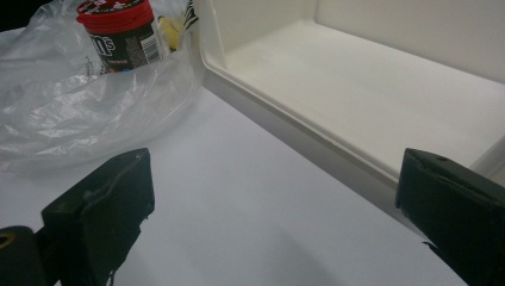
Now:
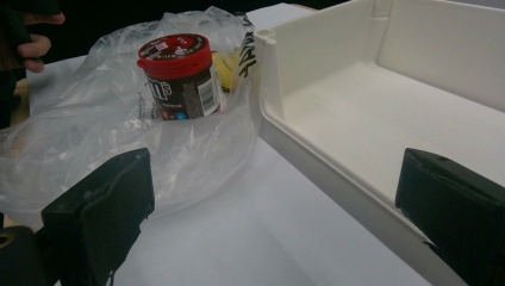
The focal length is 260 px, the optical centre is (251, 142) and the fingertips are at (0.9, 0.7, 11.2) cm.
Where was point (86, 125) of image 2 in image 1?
[28, 79]
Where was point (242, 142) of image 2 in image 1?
[183, 84]
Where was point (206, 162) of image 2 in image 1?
[149, 103]
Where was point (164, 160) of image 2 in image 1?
[110, 104]
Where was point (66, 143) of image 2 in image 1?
[9, 100]
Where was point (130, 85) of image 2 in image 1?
[75, 47]
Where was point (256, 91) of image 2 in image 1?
[197, 43]
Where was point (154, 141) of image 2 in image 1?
[99, 90]
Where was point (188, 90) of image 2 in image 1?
[131, 45]
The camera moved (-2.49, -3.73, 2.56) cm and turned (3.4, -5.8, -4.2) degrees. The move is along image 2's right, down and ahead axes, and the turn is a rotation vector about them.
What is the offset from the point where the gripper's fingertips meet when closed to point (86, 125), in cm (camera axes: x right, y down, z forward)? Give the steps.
Same point in image 1: (28, 79)
Lens distortion: small
Without the rotation = (28, 79) rotated by (-3.4, 5.8, 4.2) degrees = (77, 85)
Parallax in y = 85 - 125 = -40 px
Pixels from centre = 85 - 142 = -57 px
Depth = (focal length * move down - pixels from centre * move ahead) / parallax = (260 * (-3.73) - (-57) * 2.56) / (-40) = (-969.8 - (-145.92)) / (-40) = -823.88 / (-40) = 20.6 cm
Right of the camera ~ -13.3 cm
Down from the camera ~ -1.4 cm
Offset = (right, down, depth) - fingertips = (-13.3, -1.4, 20.6) - (0.9, 0.7, 11.2) = (-14.2, -2.1, 9.4) cm
Would closing now pinch that exact spot? no
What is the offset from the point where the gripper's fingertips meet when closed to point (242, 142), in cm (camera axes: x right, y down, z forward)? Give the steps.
Same point in image 1: (183, 84)
Lens distortion: small
Without the rotation = (183, 84) rotated by (-3.4, 5.8, 4.2) degrees = (215, 97)
Parallax in y = 97 - 142 = -45 px
Pixels from centre = 97 - 142 = -45 px
Depth = (focal length * move down - pixels from centre * move ahead) / parallax = (260 * (-3.73) - (-45) * 2.56) / (-45) = (-969.8 - (-115.2)) / (-45) = -854.6 / (-45) = 19.0 cm
Right of the camera = (x - centre x) * depth / focal length = (242 - 251) * 19.0 / 260 = -0.7 cm
Down from the camera = (y - centre y) * depth / focal length = (142 - 142) * 19.0 / 260 = 0.0 cm
Offset = (right, down, depth) - fingertips = (-0.7, 0.0, 19.0) - (0.9, 0.7, 11.2) = (-1.6, -0.7, 7.8) cm
Would closing now pinch that exact spot? no
